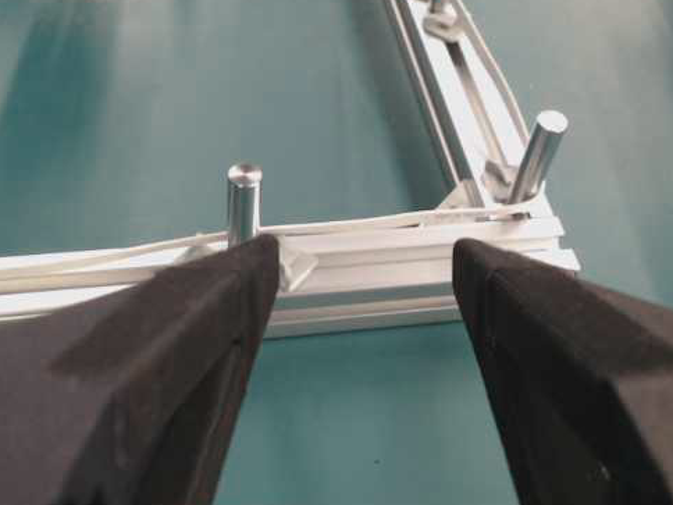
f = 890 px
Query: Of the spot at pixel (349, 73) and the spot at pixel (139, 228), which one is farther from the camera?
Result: The spot at pixel (349, 73).
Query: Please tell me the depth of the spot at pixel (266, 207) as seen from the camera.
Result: 41.3 cm.
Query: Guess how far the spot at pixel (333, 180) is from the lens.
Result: 42.9 cm.
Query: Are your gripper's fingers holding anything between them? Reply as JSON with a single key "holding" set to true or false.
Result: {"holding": false}
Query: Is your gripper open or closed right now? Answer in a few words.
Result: It is open.
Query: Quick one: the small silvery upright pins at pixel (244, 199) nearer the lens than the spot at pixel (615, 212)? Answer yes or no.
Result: Yes.
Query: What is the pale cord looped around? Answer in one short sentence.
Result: The pale cord is looped around the metal pins on the aluminium frame.
